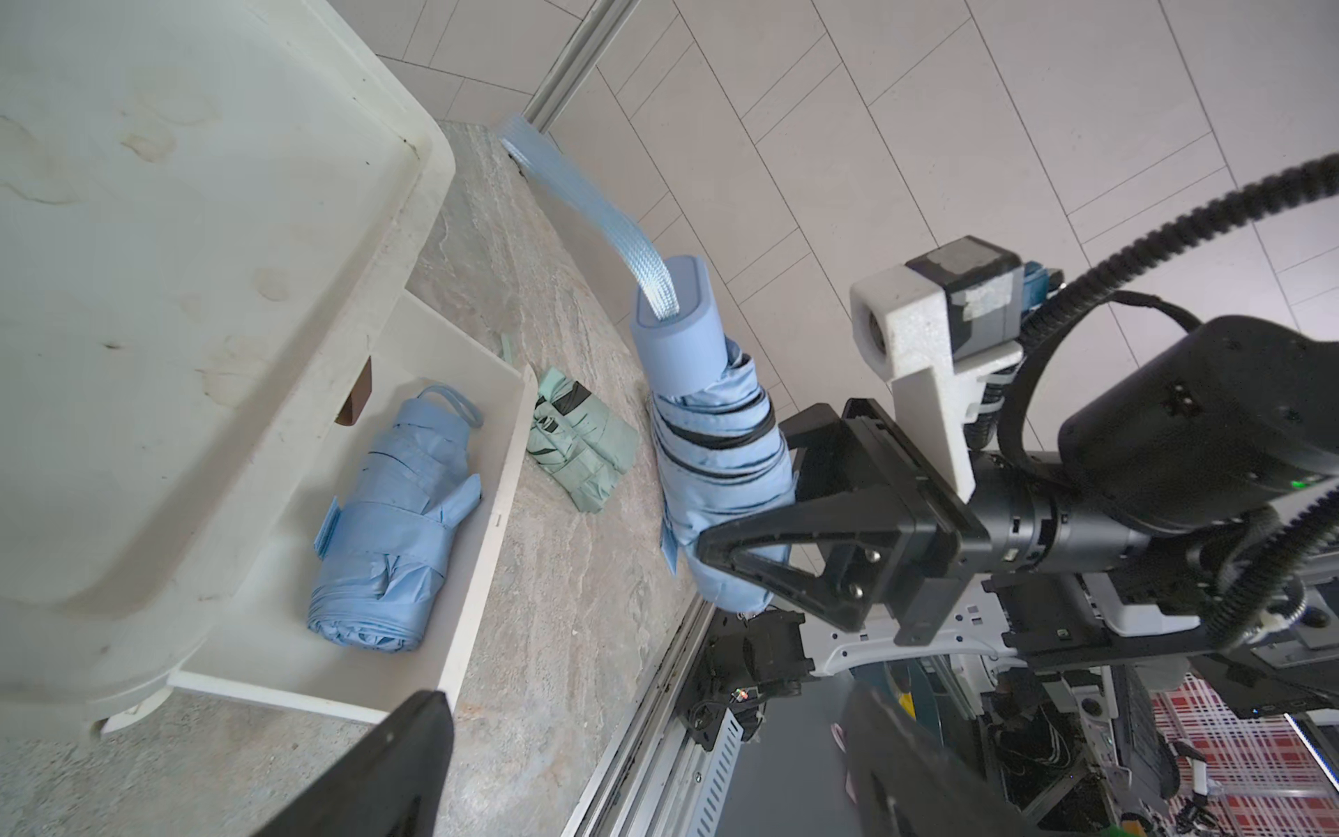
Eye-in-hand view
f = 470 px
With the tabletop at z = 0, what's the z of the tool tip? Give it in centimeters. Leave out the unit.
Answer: 35.2
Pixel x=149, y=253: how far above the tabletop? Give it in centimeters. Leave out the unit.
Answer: 24.4
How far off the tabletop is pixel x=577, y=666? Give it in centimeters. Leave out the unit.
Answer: 0.0
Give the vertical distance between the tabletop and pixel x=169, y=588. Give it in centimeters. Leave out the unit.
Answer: 25.4
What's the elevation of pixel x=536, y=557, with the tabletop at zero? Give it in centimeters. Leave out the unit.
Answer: 0.0
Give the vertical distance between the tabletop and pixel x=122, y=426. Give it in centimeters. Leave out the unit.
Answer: 24.3
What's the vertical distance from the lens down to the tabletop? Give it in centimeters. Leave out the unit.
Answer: 42.8
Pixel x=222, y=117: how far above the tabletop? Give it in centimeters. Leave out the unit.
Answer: 24.8
